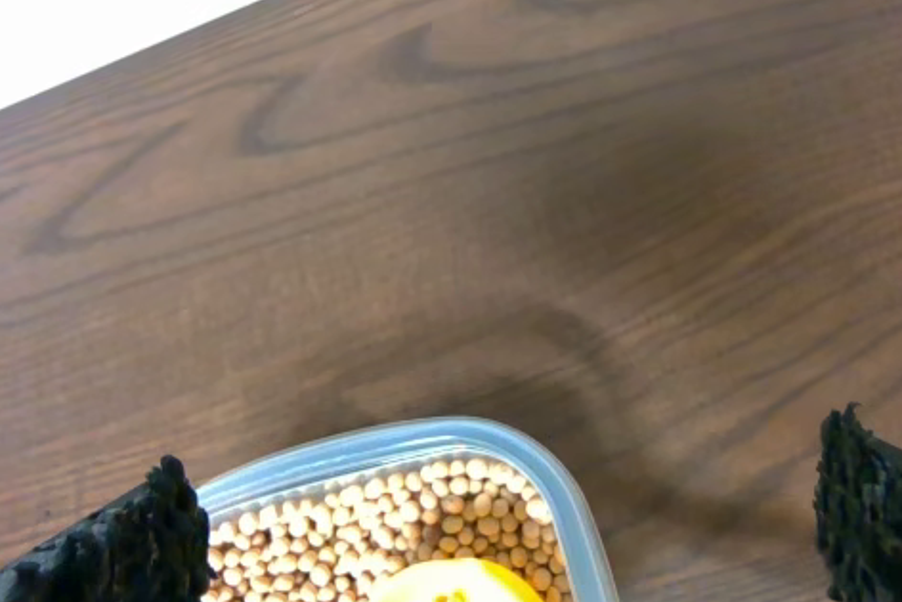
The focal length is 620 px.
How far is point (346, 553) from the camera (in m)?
0.221
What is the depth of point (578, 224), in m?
0.282
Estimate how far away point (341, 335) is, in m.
0.293
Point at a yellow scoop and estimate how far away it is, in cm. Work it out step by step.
Pixel: (474, 583)
Endpoints: (375, 594), (536, 594)
Size in the image = 536 - 375 = 161 px
True size ≈ 4.9 cm
Depth = focal length · true size / size in the image = 620 · 4.9 / 161 = 18.9 cm
